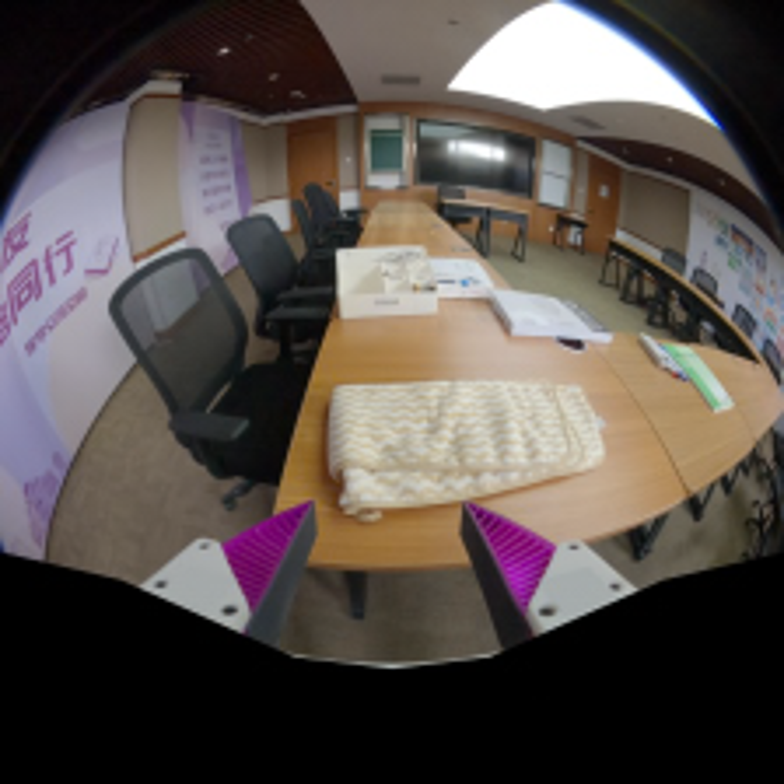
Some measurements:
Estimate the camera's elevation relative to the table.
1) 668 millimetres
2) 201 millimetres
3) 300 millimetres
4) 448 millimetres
3) 300 millimetres
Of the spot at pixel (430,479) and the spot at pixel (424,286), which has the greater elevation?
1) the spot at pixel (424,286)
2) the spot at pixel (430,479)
1) the spot at pixel (424,286)
